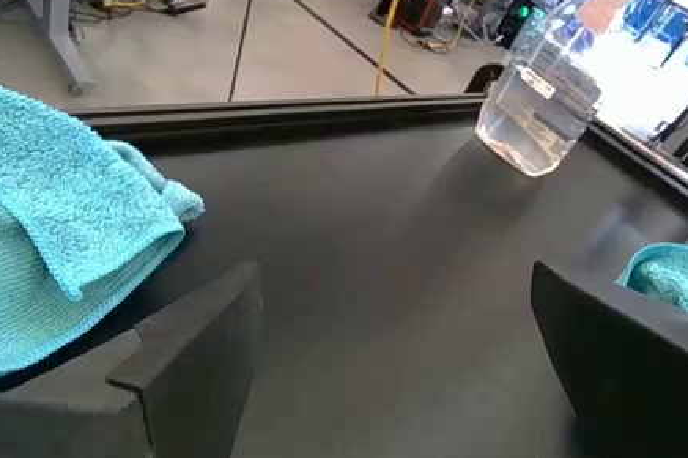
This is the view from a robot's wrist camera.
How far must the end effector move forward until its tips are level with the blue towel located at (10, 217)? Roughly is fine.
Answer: Looks like 9 cm.
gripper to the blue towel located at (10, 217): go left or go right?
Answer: Left, as far as I can tell.
